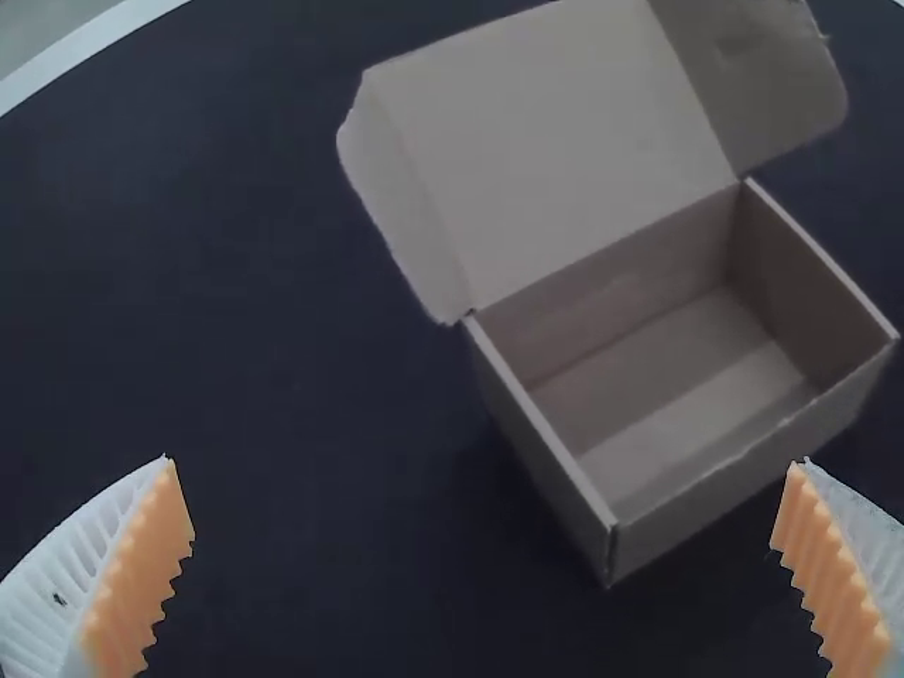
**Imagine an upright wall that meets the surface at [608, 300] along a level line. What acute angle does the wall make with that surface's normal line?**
89°

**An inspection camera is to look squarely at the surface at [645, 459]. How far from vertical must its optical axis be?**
0°

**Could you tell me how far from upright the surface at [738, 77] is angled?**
17°

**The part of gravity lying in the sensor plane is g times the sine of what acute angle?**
35°

